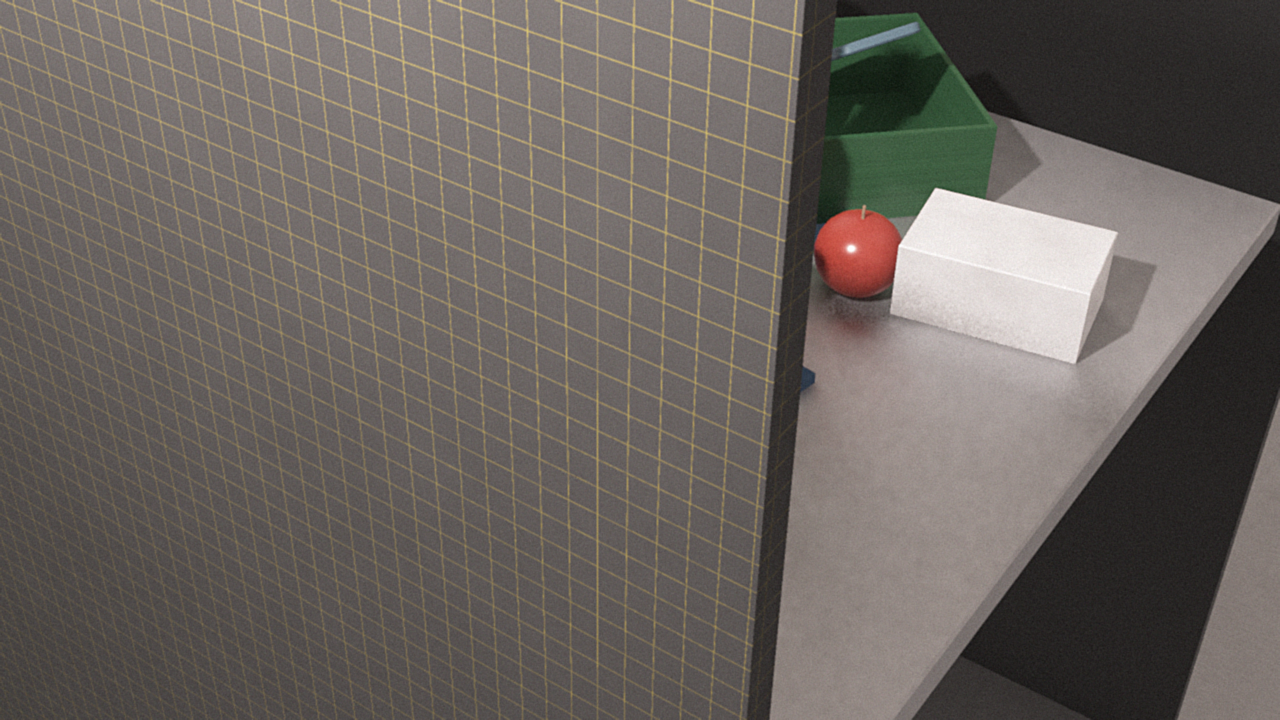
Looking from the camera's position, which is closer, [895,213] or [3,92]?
[3,92]

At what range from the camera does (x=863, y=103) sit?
56.60 inches

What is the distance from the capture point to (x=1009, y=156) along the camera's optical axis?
1.38 metres

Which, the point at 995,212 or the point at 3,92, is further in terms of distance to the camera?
the point at 995,212

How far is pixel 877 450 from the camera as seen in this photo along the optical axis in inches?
42.17

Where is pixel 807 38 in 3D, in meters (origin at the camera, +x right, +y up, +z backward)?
(0.049, 0.094, -0.484)

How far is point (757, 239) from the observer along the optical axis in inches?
20.88

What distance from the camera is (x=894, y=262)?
117.9 cm

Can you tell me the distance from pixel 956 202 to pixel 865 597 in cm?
36.1

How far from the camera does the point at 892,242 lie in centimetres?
117.7

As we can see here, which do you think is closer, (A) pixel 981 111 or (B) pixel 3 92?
(B) pixel 3 92

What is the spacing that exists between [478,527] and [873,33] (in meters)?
0.84

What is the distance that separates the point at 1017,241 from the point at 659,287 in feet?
2.14

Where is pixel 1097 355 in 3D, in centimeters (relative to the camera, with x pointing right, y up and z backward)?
(32.0, 0.3, -115.7)

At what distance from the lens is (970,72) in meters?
1.67

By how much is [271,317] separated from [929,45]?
2.666 feet

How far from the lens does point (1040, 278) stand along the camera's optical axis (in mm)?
1126
